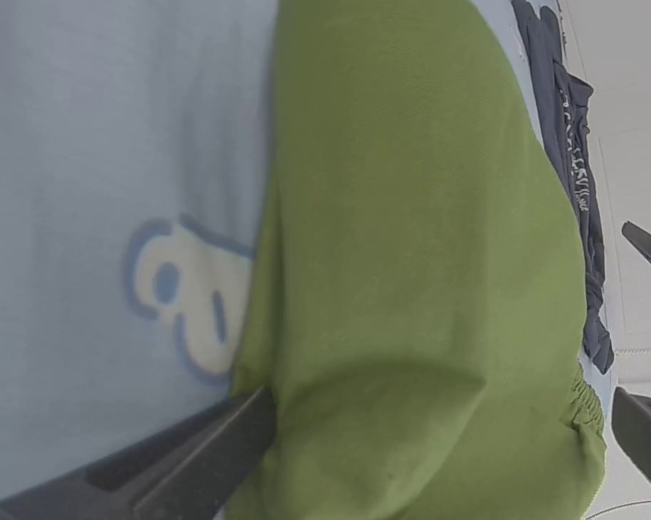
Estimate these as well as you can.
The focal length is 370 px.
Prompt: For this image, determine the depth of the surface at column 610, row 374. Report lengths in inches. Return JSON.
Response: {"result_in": 23.6}

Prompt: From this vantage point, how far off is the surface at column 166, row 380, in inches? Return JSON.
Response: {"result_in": 3.1}

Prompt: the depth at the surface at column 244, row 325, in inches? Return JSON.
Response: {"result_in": 3.7}

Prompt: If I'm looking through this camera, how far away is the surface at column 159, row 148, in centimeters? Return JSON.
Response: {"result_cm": 8.1}

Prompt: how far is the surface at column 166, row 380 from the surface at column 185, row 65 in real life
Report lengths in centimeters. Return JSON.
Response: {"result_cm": 7.2}

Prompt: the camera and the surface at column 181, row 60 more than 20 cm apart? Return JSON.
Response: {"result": false}

